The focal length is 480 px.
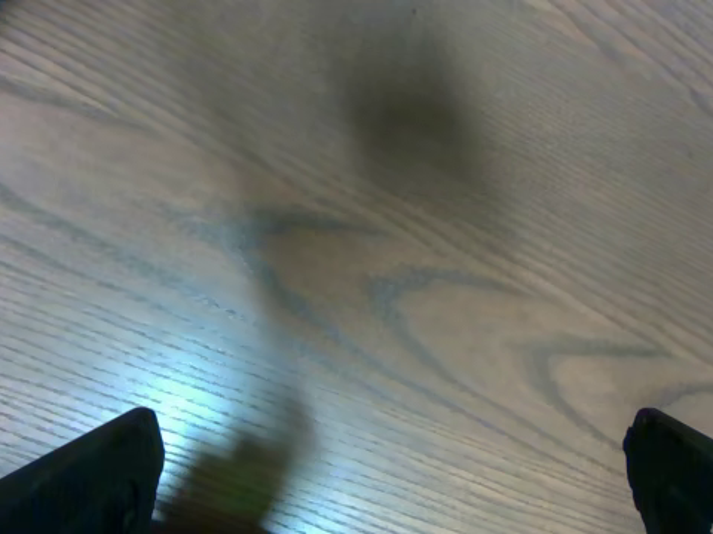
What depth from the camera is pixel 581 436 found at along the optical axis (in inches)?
11.92

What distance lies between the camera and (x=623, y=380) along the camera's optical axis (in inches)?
12.21

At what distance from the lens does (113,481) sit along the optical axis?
0.086 m

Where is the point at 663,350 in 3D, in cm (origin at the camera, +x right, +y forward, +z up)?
(21.1, 31.7, -5.8)

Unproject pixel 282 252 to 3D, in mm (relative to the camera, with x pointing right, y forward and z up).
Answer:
(-41, 278, 8)

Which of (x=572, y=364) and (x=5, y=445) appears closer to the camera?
(x=5, y=445)

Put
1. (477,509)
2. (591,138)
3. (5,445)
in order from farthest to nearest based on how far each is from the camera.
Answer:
(591,138), (477,509), (5,445)

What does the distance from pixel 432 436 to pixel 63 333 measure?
210 millimetres

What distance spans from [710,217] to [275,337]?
316mm

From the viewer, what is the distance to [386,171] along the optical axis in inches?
11.48

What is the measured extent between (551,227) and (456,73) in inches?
4.61

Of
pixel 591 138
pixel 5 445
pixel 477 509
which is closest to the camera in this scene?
pixel 5 445

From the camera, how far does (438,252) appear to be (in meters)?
0.294

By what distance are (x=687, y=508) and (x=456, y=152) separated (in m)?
0.254

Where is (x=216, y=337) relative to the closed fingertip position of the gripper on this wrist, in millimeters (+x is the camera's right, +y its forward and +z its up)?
(-82, 175, -5)

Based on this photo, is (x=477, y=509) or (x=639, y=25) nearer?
(x=477, y=509)

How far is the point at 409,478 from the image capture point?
283 millimetres

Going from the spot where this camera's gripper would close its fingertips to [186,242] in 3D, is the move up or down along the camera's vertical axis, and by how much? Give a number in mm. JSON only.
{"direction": "up", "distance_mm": 47}

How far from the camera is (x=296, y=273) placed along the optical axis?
0.915 ft

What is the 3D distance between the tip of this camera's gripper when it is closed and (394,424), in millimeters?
198

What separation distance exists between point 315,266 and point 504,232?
4.78 inches

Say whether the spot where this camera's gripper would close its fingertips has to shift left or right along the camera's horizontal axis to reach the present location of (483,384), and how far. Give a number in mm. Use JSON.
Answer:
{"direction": "right", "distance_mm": 73}

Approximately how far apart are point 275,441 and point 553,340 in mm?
182

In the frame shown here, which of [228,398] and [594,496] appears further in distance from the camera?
[594,496]

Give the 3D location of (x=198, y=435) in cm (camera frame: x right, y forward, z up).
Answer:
(-8.5, 26.5, -9.1)

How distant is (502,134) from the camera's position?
0.306 metres

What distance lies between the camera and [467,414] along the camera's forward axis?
0.291 meters
